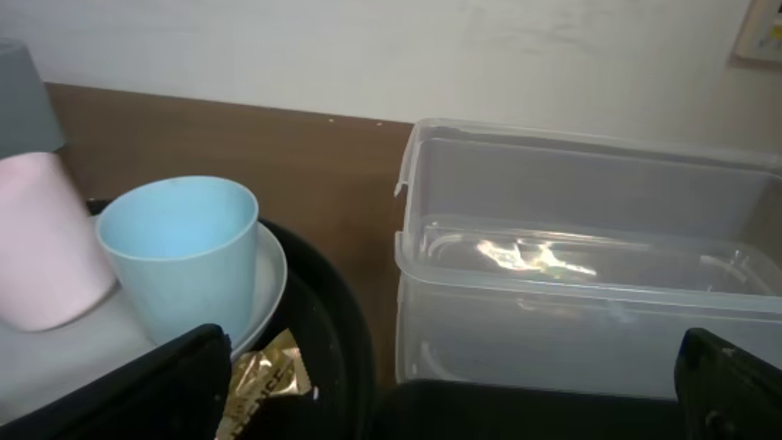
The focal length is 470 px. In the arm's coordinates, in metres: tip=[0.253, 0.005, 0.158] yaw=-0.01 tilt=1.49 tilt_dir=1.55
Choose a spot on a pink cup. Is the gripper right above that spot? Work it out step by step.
Pink cup: pixel (53, 269)
Spot straight below the gripper: below the picture
Error right in the picture ≈ -0.208 m
Error up in the picture ≈ 0.130 m
Picture right, in the arm's axes = (cos(yaw), sin(yaw)) = (cos(-0.01), sin(-0.01)) = (1.000, -0.010)
Picture up, in the arm's axes = (-sin(yaw), cos(yaw)) = (0.010, 1.000)
Move = error right * picture right + error up * picture up = -0.208 * (1.000, -0.010) + 0.130 * (0.010, 1.000) = (-0.207, 0.132) m
New position = tip + move = (0.253, 0.005) + (-0.207, 0.132) = (0.046, 0.137) m
Distance to move = sqrt((-0.207)^2 + 0.132^2) = 0.246 m
Lined up (within 0.02 m)? 0.246 >= 0.02, so no
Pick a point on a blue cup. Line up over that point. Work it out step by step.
Blue cup: pixel (177, 226)
Spot straight below the gripper: below the picture
Error right in the picture ≈ -0.160 m
Error up in the picture ≈ 0.168 m
Picture right, in the arm's axes = (cos(yaw), sin(yaw)) = (cos(-0.01), sin(-0.01)) = (1.000, -0.010)
Picture up, in the arm's axes = (-sin(yaw), cos(yaw)) = (0.010, 1.000)
Move = error right * picture right + error up * picture up = -0.160 * (1.000, -0.010) + 0.168 * (0.010, 1.000) = (-0.158, 0.170) m
New position = tip + move = (0.253, 0.005) + (-0.158, 0.170) = (0.095, 0.175) m
Distance to move = sqrt((-0.158)^2 + 0.170^2) = 0.232 m
Lined up already (within 0.02 m)? 0.232 >= 0.02, so no
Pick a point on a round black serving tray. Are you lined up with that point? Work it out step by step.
Round black serving tray: pixel (328, 413)
Spot straight below the gripper: below the picture
Error right in the picture ≈ -0.051 m
Error up in the picture ≈ 0.093 m
Picture right, in the arm's axes = (cos(yaw), sin(yaw)) = (cos(-0.01), sin(-0.01)) = (1.000, -0.010)
Picture up, in the arm's axes = (-sin(yaw), cos(yaw)) = (0.010, 1.000)
Move = error right * picture right + error up * picture up = -0.051 * (1.000, -0.010) + 0.093 * (0.010, 1.000) = (-0.050, 0.094) m
New position = tip + move = (0.253, 0.005) + (-0.050, 0.094) = (0.203, 0.099) m
Distance to move = sqrt((-0.050)^2 + 0.094^2) = 0.106 m
Lined up (within 0.02 m)? 0.106 >= 0.02, so no
